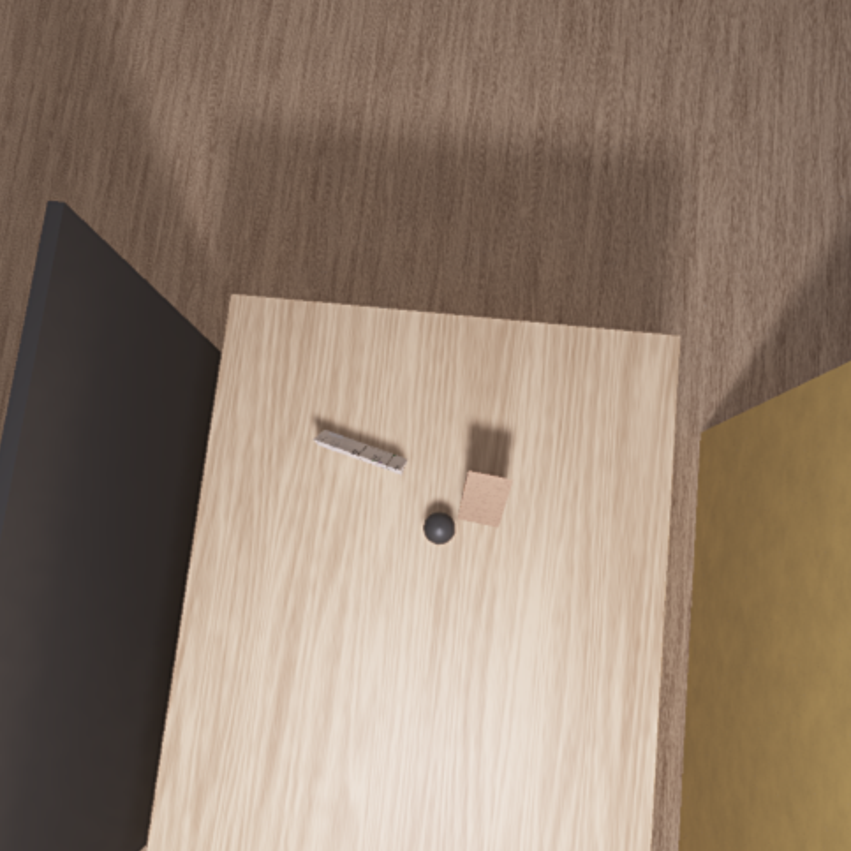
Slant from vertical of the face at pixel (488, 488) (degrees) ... 27 deg
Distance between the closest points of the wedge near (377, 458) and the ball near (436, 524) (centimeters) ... 6.6 cm
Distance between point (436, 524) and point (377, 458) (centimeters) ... 11.3 cm
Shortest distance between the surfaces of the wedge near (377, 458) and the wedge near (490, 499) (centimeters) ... 8.2 cm
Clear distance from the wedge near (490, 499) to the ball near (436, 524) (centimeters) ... 1.2 cm
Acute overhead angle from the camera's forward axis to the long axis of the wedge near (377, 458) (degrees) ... 65 deg
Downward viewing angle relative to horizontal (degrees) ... 81 deg
